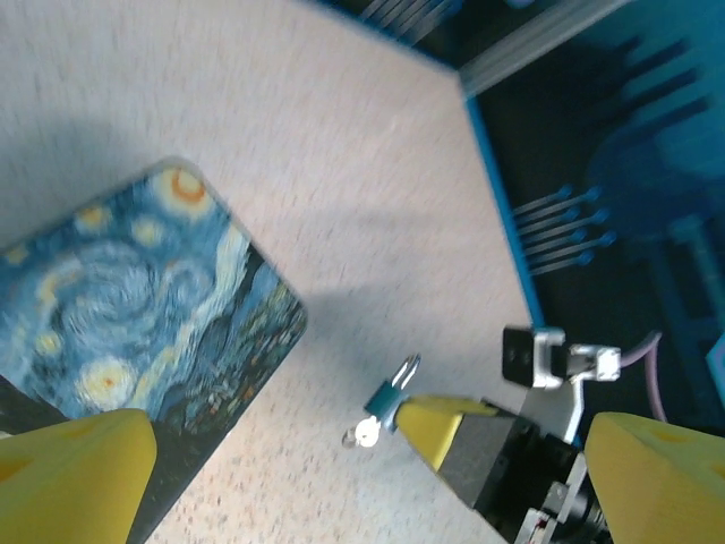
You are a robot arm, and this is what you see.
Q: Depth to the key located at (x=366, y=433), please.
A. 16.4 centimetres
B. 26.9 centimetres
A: B.
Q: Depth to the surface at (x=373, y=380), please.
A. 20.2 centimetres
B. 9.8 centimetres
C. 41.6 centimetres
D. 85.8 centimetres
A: C.
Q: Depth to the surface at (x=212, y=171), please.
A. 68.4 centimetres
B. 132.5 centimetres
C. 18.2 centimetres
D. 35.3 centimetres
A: D.
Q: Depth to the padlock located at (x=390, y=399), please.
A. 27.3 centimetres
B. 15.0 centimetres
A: A.
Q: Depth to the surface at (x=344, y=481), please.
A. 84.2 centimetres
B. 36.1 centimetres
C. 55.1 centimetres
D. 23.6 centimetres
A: B.
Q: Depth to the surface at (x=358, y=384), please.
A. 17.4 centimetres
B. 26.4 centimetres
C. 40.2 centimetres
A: C.
